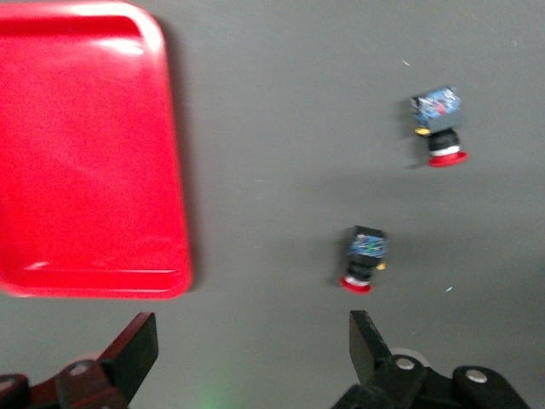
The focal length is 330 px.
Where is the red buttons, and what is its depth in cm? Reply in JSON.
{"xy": [357, 287], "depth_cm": 39.3}
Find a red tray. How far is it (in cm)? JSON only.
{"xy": [85, 145], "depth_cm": 38.2}
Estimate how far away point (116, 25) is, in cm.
33.2
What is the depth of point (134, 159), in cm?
38.4
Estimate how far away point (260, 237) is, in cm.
40.8
